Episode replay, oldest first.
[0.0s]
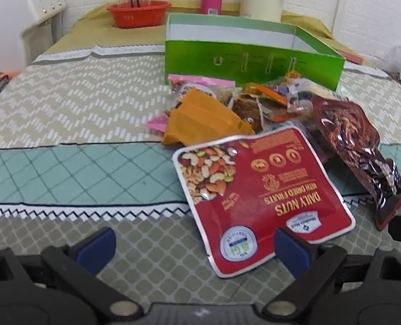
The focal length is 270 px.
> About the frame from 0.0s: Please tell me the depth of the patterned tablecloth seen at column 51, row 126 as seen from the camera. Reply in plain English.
It's about 28.5 cm away.
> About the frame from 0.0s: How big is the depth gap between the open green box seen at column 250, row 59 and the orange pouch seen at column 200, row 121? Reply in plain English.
About 10.5 cm further away.
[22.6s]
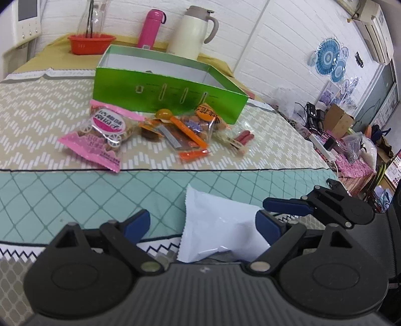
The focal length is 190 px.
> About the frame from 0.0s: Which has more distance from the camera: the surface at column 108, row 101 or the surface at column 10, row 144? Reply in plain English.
Farther: the surface at column 108, row 101
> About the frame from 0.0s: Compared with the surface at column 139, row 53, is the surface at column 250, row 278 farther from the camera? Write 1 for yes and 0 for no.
0
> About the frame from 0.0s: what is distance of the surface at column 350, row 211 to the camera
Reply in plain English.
20.9 cm from the camera.
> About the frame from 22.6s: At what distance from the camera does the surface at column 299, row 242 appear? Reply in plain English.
The surface at column 299, row 242 sits about 7.6 cm away.
